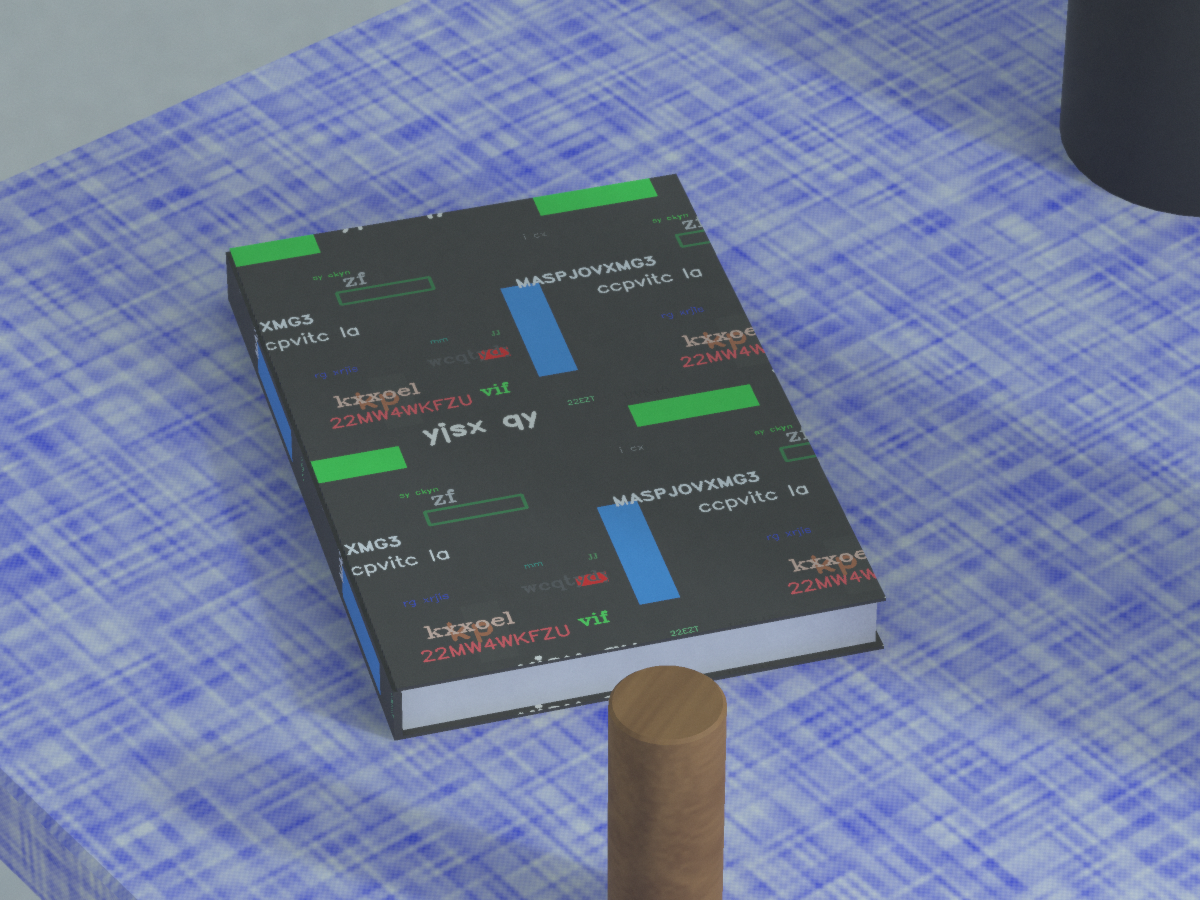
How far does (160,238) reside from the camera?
1397 mm

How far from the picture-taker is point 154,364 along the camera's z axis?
4.450 ft

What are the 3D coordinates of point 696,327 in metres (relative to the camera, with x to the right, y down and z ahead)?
(0.024, -0.030, 1.343)

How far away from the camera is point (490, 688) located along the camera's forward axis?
1.25m

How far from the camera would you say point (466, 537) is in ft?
4.20

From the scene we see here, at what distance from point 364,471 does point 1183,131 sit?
0.788ft

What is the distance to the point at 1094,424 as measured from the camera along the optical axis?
1339 millimetres

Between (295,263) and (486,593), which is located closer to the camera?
(486,593)

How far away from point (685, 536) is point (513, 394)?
2.66 inches

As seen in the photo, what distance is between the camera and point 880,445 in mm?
1332

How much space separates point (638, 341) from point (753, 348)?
2.8 centimetres

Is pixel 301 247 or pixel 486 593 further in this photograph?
pixel 301 247

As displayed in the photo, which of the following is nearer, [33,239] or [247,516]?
[247,516]

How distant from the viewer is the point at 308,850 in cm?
122.1

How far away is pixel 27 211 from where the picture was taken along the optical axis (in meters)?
1.41

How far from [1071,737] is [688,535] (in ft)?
0.34

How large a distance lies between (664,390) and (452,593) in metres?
0.09

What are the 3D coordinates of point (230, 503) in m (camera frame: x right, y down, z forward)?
(-0.089, 0.013, 1.315)

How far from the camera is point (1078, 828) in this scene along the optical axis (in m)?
1.23

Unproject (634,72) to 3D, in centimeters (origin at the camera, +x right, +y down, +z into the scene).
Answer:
(0.9, -10.1, 145.4)

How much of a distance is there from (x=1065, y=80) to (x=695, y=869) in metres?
0.33
